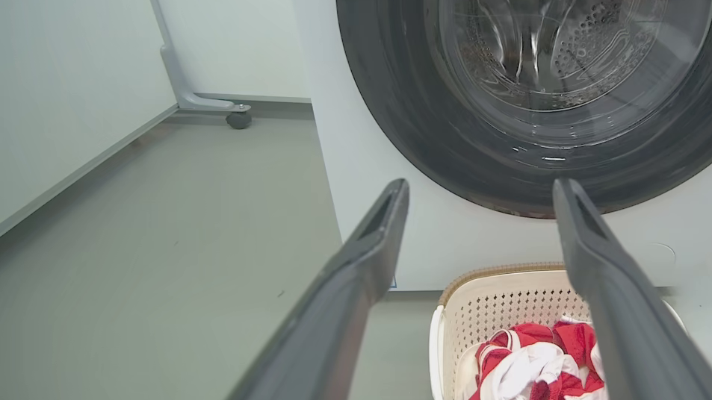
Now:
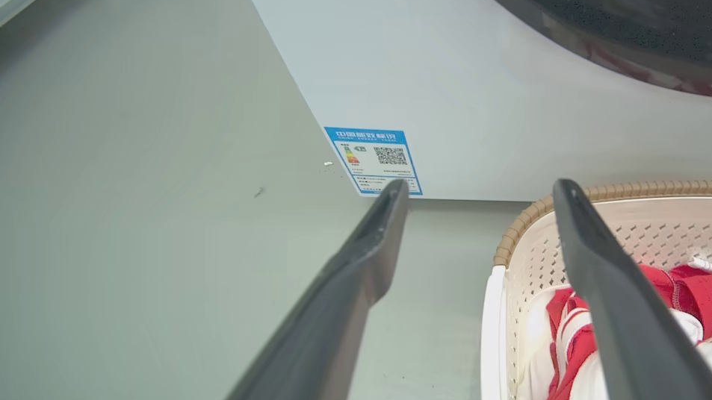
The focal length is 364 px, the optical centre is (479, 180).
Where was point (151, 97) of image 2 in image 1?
[197, 228]
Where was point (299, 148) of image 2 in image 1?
[311, 263]
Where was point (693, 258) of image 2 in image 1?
[562, 316]
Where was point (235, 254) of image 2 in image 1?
[266, 333]
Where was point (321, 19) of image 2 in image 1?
[362, 189]
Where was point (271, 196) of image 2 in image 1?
[291, 295]
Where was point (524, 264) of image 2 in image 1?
[459, 314]
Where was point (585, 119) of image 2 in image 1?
[488, 234]
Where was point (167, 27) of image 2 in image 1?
[208, 179]
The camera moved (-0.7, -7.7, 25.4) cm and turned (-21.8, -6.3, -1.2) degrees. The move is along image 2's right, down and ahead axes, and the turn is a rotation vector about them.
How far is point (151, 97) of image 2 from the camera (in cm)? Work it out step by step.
Same point in image 1: (197, 228)
Lens distortion: too large to triangulate
Estimated depth ~ 52.7 cm
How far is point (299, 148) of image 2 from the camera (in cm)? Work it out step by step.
Same point in image 1: (311, 263)
Lens distortion: small
Without the rotation = (311, 263) rotated by (21.8, 6.3, 1.2) degrees = (359, 119)
Disparity in x = 359 - 299 = 60 px
Pixels from centre = 359 - 479 = -120 px
Depth = (focal length * move right - pixels from centre * move ahead) / disparity = (364 * (-0.7) - (-120) * 25.4) / 60 = (-254.8 - (-3048)) / 60 = 2793.2 / 60 = 46.6 cm
